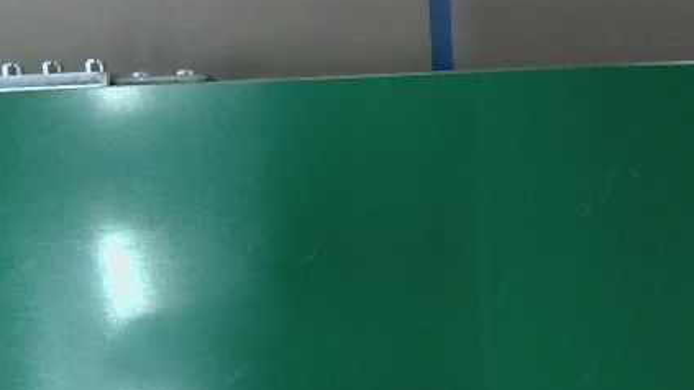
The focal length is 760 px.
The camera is 34.9 cm above the work surface.
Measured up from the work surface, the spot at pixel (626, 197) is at 6.8 cm.
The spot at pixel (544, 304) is 6.9 cm above the work surface.
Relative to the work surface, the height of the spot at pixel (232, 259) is 6.8 cm.
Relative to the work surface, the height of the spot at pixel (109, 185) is 6.8 cm.
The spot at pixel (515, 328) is 7.0 cm above the work surface.
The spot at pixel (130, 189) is 6.8 cm above the work surface.
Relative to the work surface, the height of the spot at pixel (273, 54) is 0.0 cm.
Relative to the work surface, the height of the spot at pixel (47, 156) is 6.8 cm.
